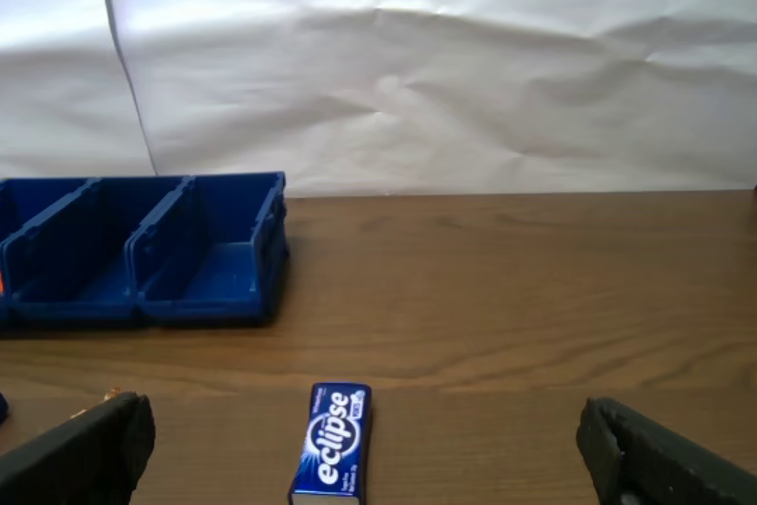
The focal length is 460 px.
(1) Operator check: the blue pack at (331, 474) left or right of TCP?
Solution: left
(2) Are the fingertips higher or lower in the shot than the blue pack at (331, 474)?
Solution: higher
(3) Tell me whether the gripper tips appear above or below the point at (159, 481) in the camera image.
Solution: above
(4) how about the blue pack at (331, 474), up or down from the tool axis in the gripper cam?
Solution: down
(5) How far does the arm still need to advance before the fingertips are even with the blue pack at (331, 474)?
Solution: 8.8 centimetres
